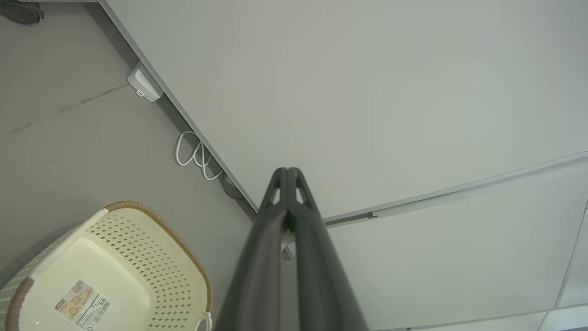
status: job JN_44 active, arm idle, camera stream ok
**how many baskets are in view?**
just one

**Camera-to-basket seen at column 152, row 239 range? Roughly is fine. Tell me briefly.**
Depth: 17 inches.

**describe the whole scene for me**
Dark gripper fingers reach up from the bottom middle of the frame. A cream basket with holes in its sides and a tan rim sits on a grey floor at lower left, with a label inside it. Large pale flat panels fill most of the right side, and a white cable lies on the floor along their edge.

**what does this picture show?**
A wrist or gripper camera view of a grey floor with a cream basket, a white cable and large pale panels, with dark gripper fingers in front.

**Estimate how far point column 239, row 200 lies from the basket seen at column 152, row 239 in the physical scene. Roughly is fine. Answer in a sentence.**
They're about 20 inches apart.

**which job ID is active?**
JN_44

